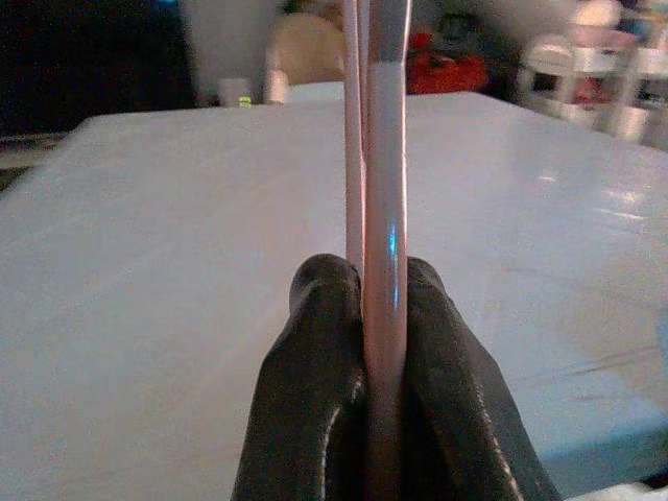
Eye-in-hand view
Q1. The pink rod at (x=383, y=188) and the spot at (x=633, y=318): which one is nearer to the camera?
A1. The pink rod at (x=383, y=188)

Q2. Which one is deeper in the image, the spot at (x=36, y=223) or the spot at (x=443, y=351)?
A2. The spot at (x=36, y=223)

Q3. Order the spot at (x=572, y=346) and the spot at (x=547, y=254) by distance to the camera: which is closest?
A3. The spot at (x=572, y=346)

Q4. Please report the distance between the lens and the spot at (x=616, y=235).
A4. Approx. 383mm

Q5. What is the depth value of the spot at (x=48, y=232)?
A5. Approx. 341mm

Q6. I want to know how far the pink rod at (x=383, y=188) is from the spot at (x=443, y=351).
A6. Approx. 26mm

